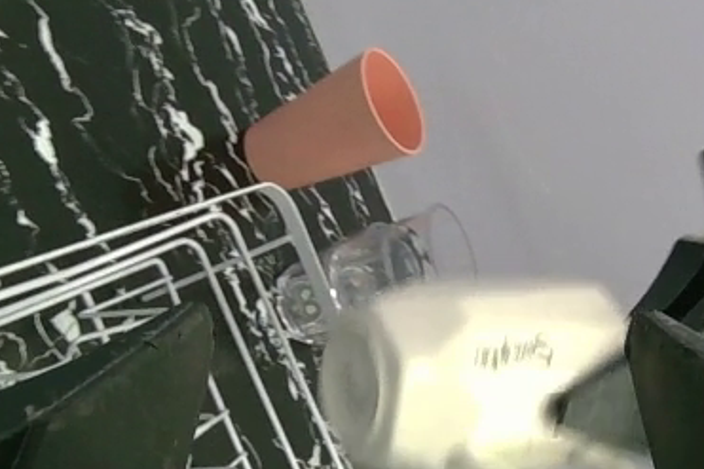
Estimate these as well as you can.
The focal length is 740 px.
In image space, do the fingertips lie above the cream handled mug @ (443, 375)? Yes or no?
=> Yes.
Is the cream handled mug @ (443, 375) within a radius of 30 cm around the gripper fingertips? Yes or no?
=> Yes.
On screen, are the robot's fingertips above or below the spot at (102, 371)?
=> Above.
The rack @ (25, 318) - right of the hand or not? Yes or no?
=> No.
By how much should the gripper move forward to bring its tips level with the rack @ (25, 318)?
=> 12.8 cm.
